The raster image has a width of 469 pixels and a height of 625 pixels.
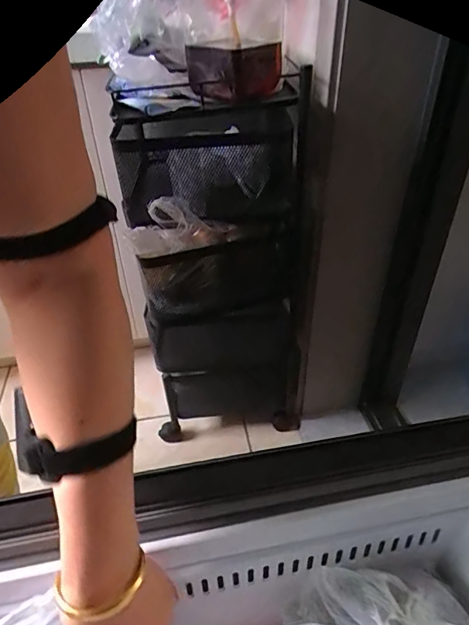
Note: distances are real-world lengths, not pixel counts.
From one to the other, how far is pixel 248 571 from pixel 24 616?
0.643 feet

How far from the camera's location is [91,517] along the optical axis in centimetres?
30.3

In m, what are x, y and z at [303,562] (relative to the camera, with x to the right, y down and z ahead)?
(0.068, 0.246, 0.434)

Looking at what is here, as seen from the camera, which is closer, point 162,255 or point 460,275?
point 162,255

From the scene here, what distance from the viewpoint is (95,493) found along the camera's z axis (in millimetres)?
303

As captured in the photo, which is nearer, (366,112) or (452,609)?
(452,609)

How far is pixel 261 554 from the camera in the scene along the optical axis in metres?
0.42

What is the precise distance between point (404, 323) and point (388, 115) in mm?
409

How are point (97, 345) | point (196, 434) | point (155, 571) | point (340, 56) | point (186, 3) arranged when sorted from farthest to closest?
1. point (196, 434)
2. point (186, 3)
3. point (340, 56)
4. point (155, 571)
5. point (97, 345)

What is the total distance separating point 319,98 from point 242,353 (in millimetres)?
503

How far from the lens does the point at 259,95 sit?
2.125 ft

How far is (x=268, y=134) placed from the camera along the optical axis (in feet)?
2.45

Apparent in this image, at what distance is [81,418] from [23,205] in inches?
5.49

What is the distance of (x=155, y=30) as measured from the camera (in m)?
0.67

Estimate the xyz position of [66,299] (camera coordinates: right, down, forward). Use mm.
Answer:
(-107, -8, 279)

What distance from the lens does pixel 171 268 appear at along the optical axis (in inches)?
27.47

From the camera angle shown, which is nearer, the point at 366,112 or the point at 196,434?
the point at 366,112

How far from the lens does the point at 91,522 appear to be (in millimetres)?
303

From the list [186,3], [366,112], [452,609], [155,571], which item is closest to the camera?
[155,571]

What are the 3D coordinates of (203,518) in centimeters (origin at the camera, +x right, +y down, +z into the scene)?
(-2.8, 18.3, 39.1)

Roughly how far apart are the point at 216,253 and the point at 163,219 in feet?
0.33

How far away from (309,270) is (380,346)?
313 millimetres

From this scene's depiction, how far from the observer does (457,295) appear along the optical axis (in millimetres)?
1160
